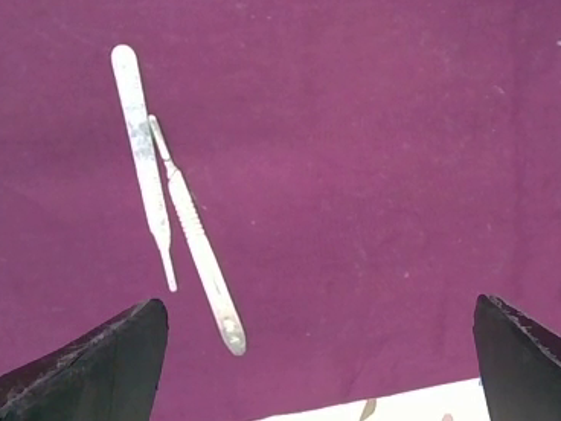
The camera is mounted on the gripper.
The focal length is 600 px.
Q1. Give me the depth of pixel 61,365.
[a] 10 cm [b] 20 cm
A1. [a] 10 cm

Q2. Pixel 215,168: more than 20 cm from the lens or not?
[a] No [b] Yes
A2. [b] Yes

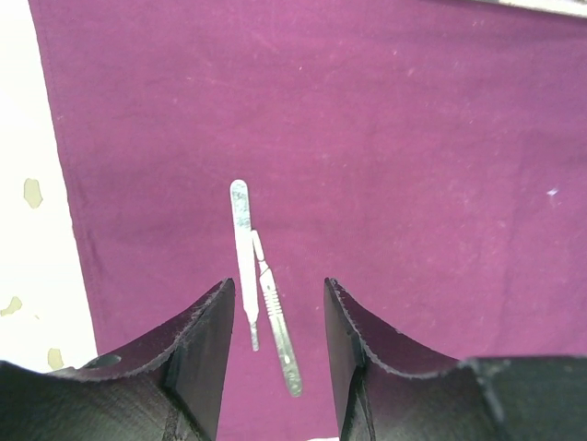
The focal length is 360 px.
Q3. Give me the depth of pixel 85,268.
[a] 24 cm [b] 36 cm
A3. [a] 24 cm

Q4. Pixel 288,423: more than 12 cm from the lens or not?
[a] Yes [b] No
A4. [a] Yes

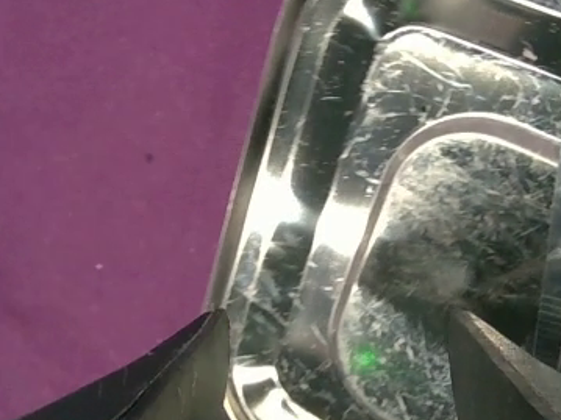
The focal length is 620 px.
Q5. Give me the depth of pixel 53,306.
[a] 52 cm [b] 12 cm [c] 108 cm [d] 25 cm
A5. [d] 25 cm

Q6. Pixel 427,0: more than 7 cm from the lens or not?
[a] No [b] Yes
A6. [b] Yes

